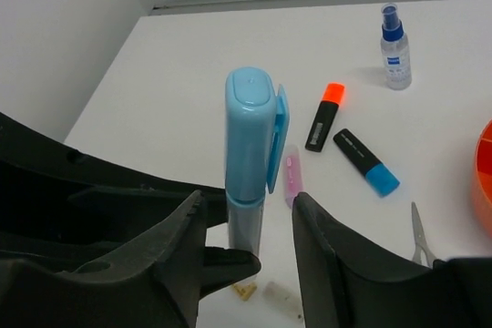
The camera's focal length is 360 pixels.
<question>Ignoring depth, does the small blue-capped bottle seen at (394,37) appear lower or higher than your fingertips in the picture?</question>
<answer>higher</answer>
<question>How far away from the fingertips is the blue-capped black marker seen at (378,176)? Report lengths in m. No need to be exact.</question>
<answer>0.31</answer>
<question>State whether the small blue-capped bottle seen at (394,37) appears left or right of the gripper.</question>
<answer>right</answer>
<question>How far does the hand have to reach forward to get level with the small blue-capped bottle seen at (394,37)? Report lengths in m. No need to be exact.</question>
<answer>0.28</answer>
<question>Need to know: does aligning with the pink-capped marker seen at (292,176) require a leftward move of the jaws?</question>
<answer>no</answer>
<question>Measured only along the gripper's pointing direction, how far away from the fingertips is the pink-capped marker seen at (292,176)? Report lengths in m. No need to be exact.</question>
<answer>0.20</answer>
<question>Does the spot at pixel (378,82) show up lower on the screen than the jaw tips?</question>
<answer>no</answer>
